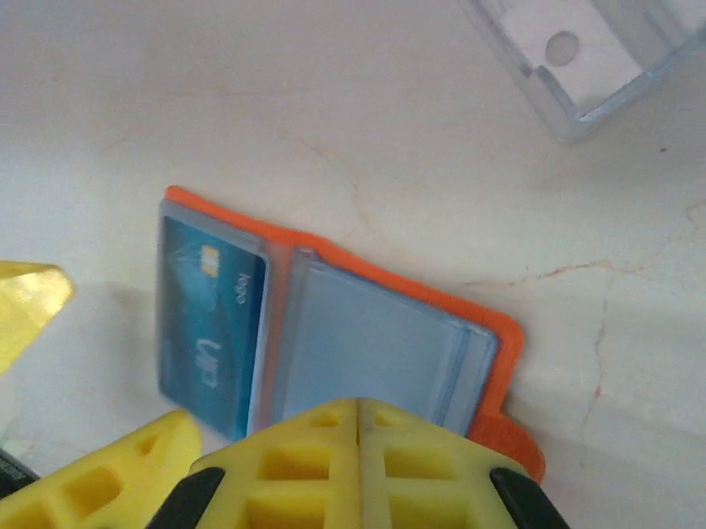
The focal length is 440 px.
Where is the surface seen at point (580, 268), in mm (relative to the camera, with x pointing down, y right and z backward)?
(1, 59, -110)

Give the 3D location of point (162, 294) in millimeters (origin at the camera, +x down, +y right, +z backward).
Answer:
(13, -79, -182)

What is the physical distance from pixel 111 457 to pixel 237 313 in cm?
6.7

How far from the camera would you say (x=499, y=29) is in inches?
4.17

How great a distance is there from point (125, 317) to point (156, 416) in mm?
55

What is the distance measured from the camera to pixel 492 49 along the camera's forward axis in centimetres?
10.8

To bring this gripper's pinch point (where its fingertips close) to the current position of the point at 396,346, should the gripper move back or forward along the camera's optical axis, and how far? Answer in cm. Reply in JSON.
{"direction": "forward", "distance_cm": 4.1}

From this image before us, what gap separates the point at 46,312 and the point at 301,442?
0.511 ft

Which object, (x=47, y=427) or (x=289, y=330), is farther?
(x=47, y=427)

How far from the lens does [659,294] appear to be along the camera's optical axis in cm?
10.3

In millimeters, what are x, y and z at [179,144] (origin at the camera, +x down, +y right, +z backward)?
(-47, -68, -170)

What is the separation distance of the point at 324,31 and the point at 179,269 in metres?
0.103

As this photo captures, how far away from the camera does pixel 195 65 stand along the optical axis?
0.157 m

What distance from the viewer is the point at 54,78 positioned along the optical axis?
0.660 ft

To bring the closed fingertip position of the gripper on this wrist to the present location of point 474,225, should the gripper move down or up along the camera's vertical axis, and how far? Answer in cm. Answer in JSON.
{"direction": "up", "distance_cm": 4.5}

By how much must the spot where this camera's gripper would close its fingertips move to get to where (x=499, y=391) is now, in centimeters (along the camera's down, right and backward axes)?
(0.3, 4.1, -2.9)

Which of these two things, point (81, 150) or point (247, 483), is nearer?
point (247, 483)

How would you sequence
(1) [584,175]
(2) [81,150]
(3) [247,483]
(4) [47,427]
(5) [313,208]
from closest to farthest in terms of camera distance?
1. (3) [247,483]
2. (1) [584,175]
3. (5) [313,208]
4. (2) [81,150]
5. (4) [47,427]

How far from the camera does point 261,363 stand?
160mm

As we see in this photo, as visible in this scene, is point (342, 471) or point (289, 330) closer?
point (342, 471)

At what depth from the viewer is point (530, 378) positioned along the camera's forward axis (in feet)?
0.404

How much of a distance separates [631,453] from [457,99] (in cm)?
10.5

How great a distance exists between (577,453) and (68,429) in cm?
30.8

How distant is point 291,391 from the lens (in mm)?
157

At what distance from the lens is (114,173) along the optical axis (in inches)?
7.69

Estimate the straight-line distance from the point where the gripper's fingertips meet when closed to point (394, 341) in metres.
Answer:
0.044

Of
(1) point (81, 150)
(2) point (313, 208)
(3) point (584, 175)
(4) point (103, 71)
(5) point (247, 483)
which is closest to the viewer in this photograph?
(5) point (247, 483)
